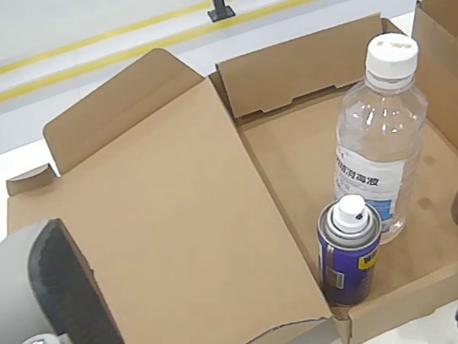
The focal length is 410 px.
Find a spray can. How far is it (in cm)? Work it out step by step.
Location: (349, 227)
Opposite edges: (319, 250), (376, 250)
Size in the image = 376 - 319 = 57 px
Physical size ≈ 3.9 cm
Distance = focal length * physical size / size in the image = 410 * 3.9 / 57 = 28.1 cm
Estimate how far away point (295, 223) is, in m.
0.396
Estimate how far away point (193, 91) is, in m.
0.438
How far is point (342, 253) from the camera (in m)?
0.274
